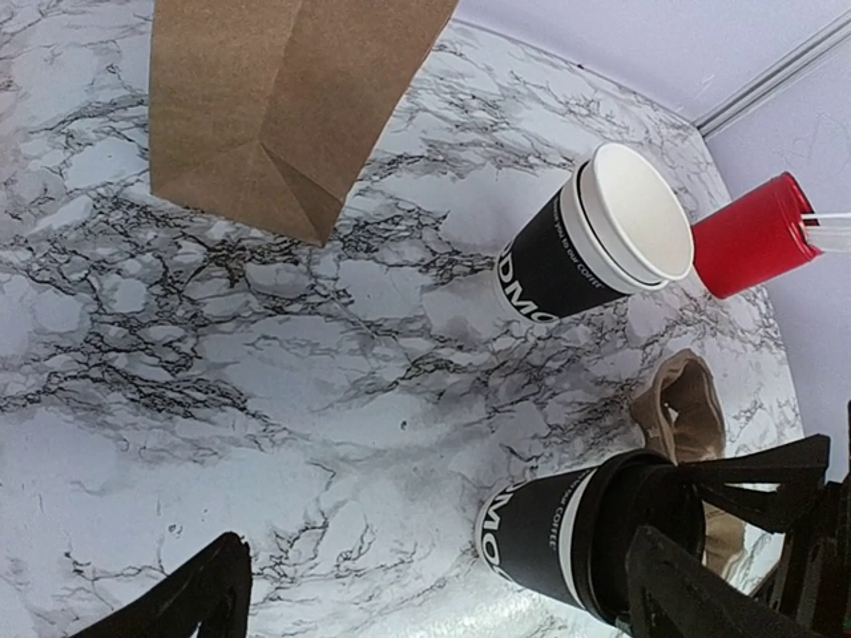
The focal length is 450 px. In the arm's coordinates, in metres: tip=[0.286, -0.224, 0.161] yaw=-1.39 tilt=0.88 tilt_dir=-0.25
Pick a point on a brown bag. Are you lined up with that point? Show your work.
Brown bag: pixel (275, 93)
Going straight down, the gripper lands at: (311, 515)
Gap right in the picture ≈ -0.052 m
Gap up in the picture ≈ 0.177 m
Picture right, in the arm's axes = (cos(yaw), sin(yaw)) = (cos(-1.39), sin(-1.39)) = (0.180, -0.984)
Picture up, in the arm's axes = (-sin(yaw), cos(yaw)) = (0.984, 0.180)
Move = gap right · picture right + gap up · picture up = -0.052 · (0.180, -0.984) + 0.177 · (0.984, 0.180) = (0.165, 0.083) m
Goal = tip + move = (0.286, -0.224) + (0.165, 0.083) = (0.451, -0.141) m
Distance to move = √(0.165² + 0.083²) = 0.185 m
Lined up (within 0.02 m)? 0.185 ≥ 0.02, so no
